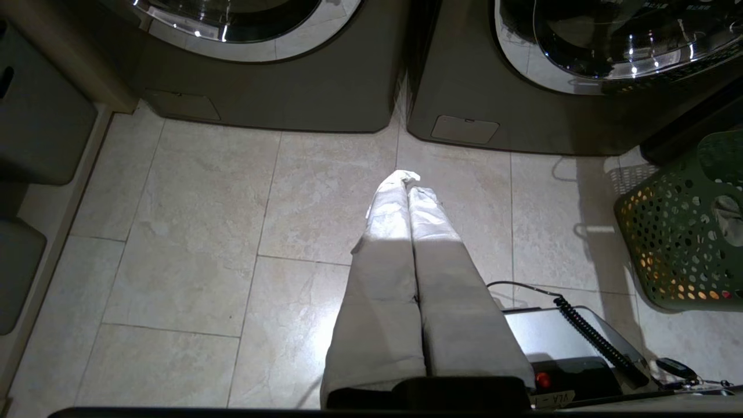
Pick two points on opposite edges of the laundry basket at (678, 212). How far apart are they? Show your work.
Real span ≈ 36.4 cm
Edge pixels: (678, 159), (678, 309)
Apparent span = 309 - 159 = 150 px
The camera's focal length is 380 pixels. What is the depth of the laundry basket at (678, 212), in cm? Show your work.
Depth = focal length × real span / apparent span = 380 × 36.4 / 150 = 92.2 cm
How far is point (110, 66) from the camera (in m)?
0.965
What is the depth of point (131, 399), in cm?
87.5
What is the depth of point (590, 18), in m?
0.705
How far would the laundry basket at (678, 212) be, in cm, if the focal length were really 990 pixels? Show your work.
Depth = focal length × real span / apparent span = 990 × 36.4 / 150 = 240.2 cm
